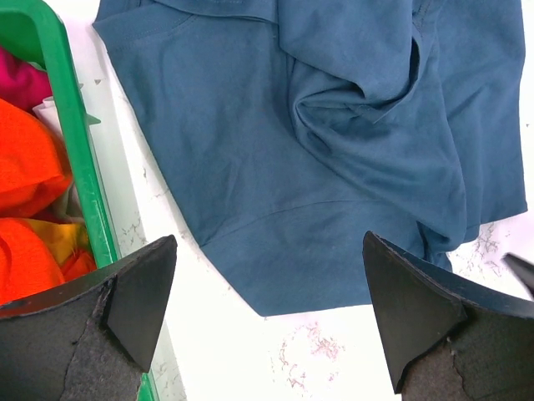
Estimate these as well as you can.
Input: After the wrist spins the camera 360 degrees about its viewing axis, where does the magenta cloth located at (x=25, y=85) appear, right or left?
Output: left
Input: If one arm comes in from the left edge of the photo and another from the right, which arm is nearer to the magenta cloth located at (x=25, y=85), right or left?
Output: left
